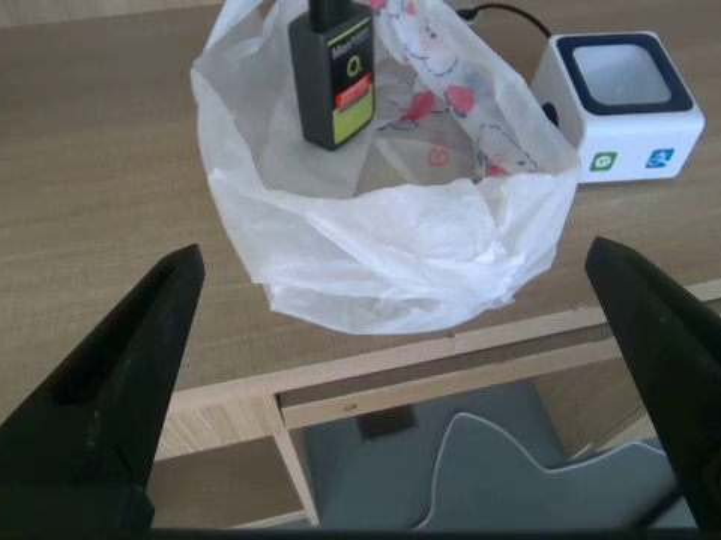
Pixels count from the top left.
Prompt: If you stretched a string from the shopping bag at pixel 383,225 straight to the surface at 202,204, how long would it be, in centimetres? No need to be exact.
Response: Approximately 19 centimetres

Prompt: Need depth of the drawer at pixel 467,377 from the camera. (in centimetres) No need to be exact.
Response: Approximately 41 centimetres

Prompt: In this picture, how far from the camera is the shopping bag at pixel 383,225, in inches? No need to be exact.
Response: Approximately 9 inches

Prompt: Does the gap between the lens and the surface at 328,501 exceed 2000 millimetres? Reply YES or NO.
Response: NO

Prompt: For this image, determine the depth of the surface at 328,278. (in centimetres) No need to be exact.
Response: Approximately 26 centimetres

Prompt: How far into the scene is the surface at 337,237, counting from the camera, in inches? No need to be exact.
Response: Approximately 10 inches

